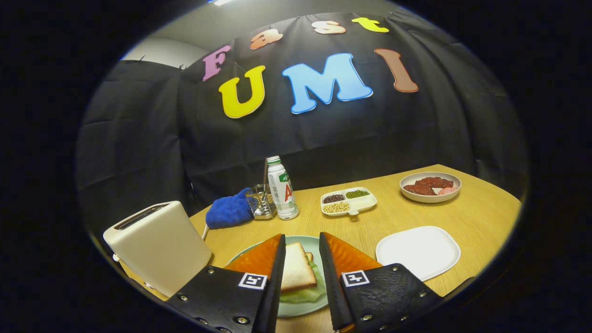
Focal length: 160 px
> Please report the distance between the lens and the bottle at (282, 189). Measure in millimeters.
414
> Estimate how far the spot at pixel (419, 165) lies from the small metal rack at (261, 202) in the physical scene. Measure in millimeters.
656
> How far is the bottle at (282, 189) located from the spot at pixel (222, 210) in millimeters?
220
> How far from the spot at pixel (261, 240) is the spot at pixel (235, 130) in millimeters?
616
> Measure the spot at pixel (190, 235) to the blue cloth at (229, 212), straight line. Measure in millimeters.
220
> Depth estimate for the spot at pixel (202, 93), please. Measure in millimeters.
765
